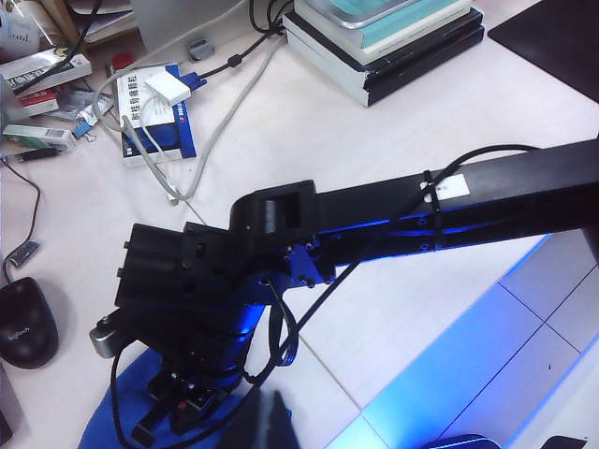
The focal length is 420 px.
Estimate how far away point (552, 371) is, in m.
1.24
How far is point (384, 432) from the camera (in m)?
1.15
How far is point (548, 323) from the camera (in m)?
1.32
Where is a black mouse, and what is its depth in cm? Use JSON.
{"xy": [26, 323], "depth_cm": 45.3}
